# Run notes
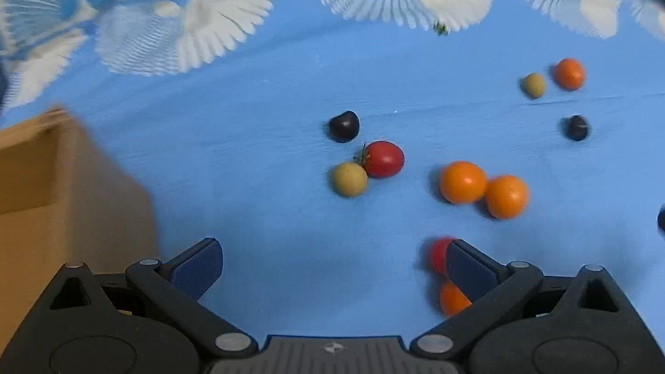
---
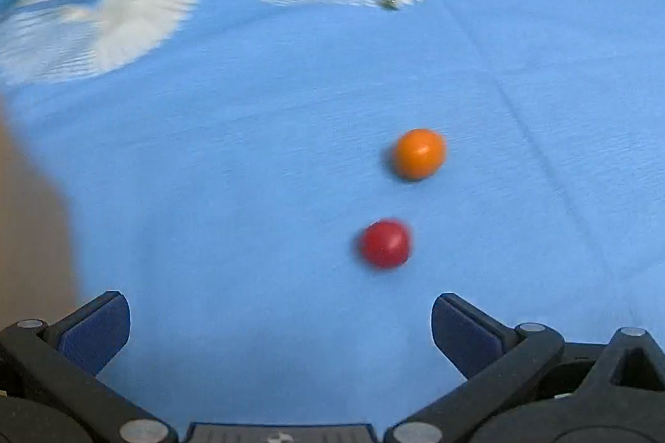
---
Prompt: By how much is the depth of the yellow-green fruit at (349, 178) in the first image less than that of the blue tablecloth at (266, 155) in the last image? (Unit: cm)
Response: 8.0 centimeters

